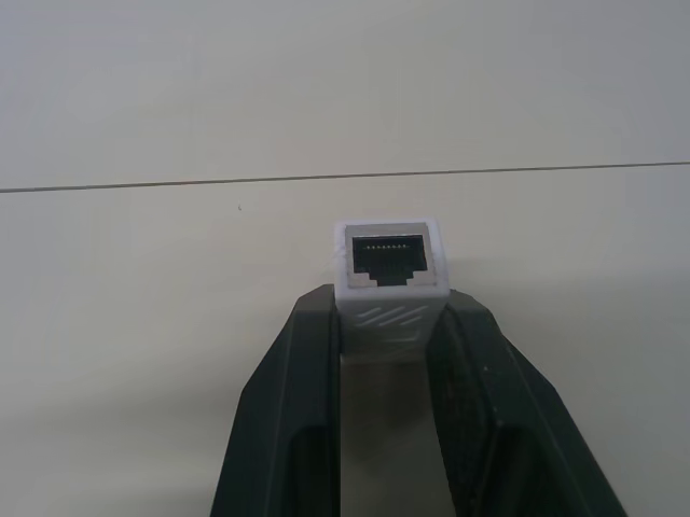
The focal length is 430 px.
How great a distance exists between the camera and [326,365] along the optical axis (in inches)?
2.56

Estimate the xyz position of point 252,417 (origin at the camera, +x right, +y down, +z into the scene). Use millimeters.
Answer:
(-13, 23, 61)

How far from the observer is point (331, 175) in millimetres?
131

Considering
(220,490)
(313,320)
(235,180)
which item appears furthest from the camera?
(235,180)

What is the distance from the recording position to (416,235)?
0.082 meters

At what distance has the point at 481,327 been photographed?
72 millimetres

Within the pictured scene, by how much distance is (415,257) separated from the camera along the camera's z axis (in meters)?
0.080

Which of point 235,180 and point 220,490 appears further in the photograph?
point 235,180

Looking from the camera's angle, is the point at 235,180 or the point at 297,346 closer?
the point at 297,346

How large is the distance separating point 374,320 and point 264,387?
0.085 ft

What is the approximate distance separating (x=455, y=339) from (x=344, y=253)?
2.6 centimetres

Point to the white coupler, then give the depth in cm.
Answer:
(390, 269), 7.9 cm

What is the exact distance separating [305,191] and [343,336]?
56 millimetres

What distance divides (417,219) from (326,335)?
30 mm

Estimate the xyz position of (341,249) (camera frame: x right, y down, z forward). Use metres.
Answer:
(-0.001, -0.002, 0.082)

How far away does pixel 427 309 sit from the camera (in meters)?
0.079

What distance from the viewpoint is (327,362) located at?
0.216ft

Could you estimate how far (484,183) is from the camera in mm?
129
